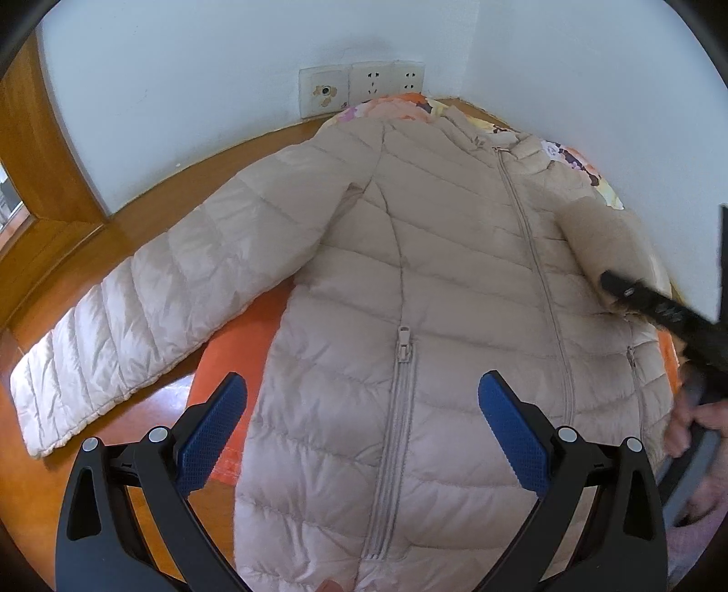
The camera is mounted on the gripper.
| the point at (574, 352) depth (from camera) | 7 in |
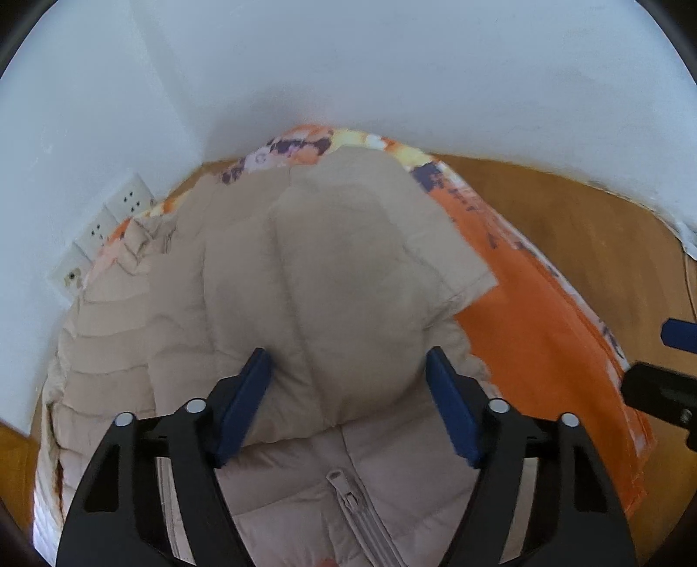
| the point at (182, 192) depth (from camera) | 17 in |
